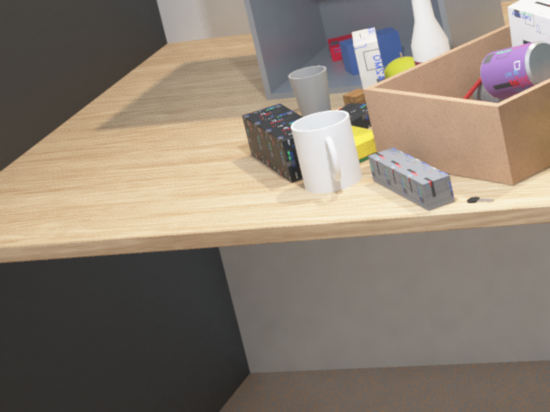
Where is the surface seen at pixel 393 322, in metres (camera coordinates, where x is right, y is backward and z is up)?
(0.255, -4.136, -0.251)

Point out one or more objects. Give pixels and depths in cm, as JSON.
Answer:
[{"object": "cup", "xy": [311, 89], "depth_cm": 319.4}, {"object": "box", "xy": [412, 178], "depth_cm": 276.7}]

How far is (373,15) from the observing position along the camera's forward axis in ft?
11.987

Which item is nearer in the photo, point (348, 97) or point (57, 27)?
point (348, 97)

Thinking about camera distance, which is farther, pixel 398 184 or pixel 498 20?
pixel 498 20

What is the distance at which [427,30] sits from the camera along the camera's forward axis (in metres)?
3.047

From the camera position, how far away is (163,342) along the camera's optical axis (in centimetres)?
395.3

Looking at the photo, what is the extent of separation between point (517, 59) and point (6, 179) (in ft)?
3.260

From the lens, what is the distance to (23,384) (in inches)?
135.92

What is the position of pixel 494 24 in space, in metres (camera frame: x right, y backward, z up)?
(0.401, -3.505, 0.332)

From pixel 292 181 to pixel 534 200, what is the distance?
1.507 feet

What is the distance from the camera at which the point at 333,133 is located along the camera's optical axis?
289.6cm

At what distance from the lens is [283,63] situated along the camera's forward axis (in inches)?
138.95

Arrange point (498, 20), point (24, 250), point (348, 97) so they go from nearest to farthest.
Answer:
1. point (24, 250)
2. point (348, 97)
3. point (498, 20)

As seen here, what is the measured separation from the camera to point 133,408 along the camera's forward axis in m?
3.816

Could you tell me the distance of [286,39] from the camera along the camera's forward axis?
354.9 centimetres

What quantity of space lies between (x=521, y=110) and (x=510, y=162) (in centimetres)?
7.7

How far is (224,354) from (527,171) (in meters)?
1.553
